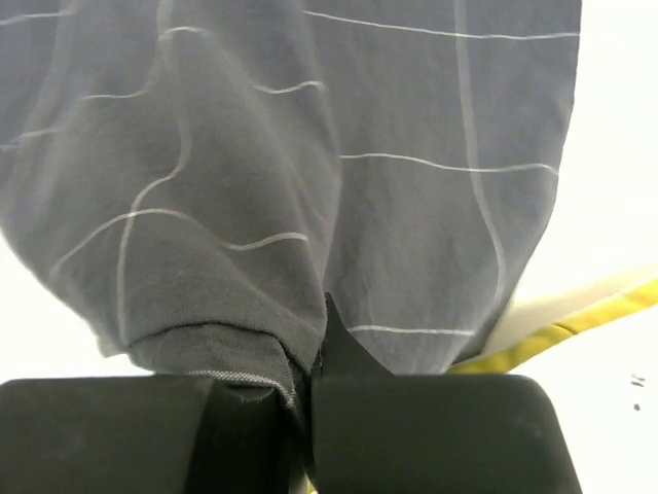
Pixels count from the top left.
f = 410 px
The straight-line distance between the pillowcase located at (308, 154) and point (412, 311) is 100 mm.
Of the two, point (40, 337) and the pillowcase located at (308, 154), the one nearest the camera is the pillowcase located at (308, 154).
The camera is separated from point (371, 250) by 219 mm.
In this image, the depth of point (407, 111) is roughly 239 mm.
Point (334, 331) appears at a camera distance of 104 mm.
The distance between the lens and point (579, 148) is 255 mm.
